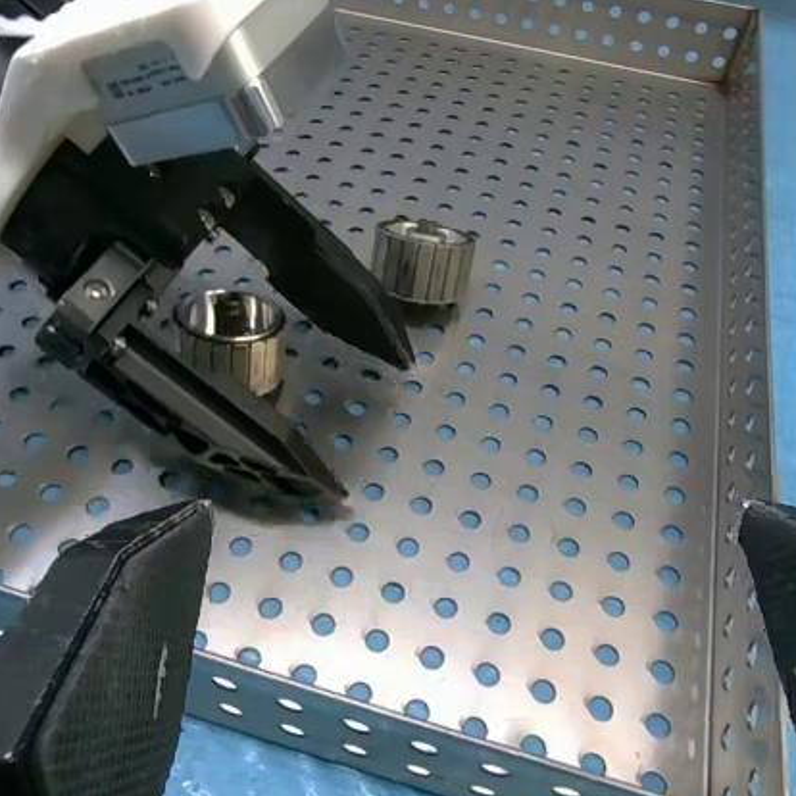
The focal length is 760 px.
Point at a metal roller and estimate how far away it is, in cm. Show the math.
Position in the image: (423, 256)
Endpoints: (373, 253), (468, 269)
Size in the image = sqrt((468 - 373)^2 + (269 - 253)^2) = 96 px
True size ≈ 3.4 cm
Depth = focal length * true size / size in the image = 760 * 3.4 / 96 = 26.9 cm
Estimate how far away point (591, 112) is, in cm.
36.7
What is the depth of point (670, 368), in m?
0.260
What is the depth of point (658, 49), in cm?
39.8
